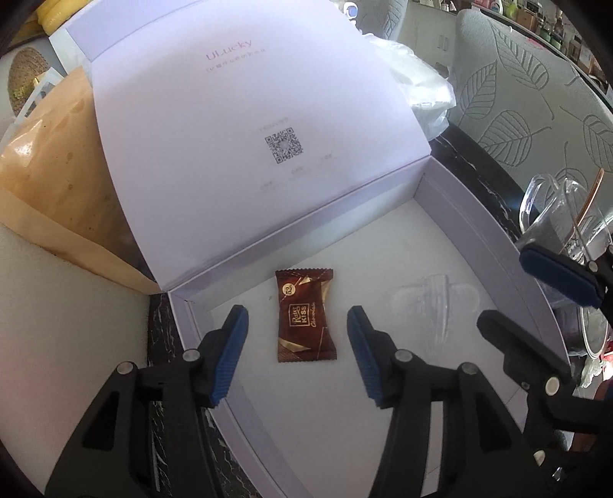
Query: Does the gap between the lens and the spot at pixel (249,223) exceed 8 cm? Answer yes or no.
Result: Yes
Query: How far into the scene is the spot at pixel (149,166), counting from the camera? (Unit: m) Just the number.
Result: 0.121
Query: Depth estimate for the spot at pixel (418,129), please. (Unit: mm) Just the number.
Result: 153
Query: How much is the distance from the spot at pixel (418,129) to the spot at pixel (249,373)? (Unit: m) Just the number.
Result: 0.229
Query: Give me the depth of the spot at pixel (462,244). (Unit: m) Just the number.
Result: 0.169
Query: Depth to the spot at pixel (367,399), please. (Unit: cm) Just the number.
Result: 13.8
